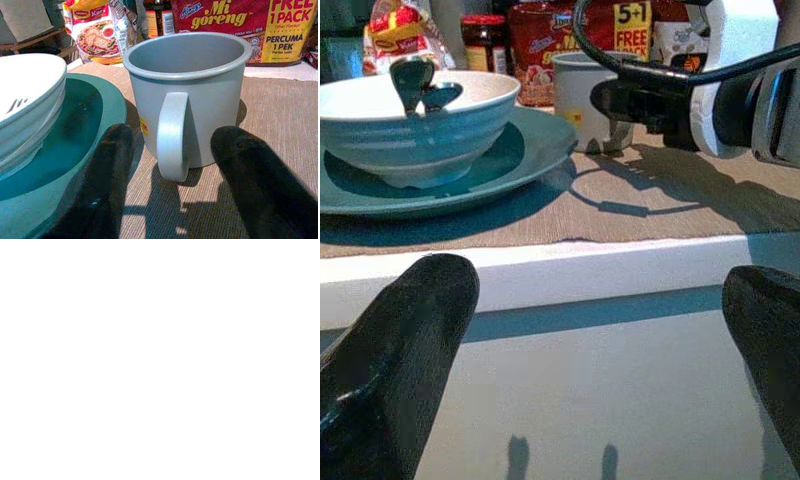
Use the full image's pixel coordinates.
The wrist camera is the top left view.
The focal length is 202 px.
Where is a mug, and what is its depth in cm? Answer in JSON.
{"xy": [186, 95], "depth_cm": 10.6}
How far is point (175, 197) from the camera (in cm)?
13.1
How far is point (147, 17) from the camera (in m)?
0.351
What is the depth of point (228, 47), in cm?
14.8
